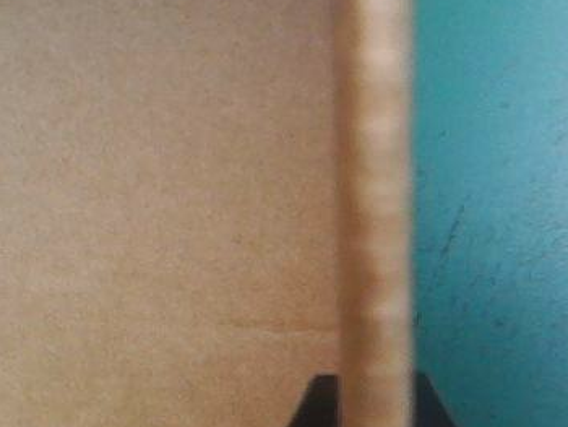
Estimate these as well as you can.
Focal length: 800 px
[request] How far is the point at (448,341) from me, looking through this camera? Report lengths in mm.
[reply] The point at (448,341) sits about 357 millimeters away.
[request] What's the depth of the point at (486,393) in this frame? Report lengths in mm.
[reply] About 344 millimeters from the camera.
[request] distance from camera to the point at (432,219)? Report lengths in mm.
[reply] Roughly 375 millimeters from the viewpoint.
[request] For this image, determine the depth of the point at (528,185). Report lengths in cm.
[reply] I'd estimate 36.2 centimeters.
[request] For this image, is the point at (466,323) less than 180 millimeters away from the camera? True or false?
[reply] false
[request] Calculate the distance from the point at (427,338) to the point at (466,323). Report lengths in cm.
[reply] ~1.9 centimeters
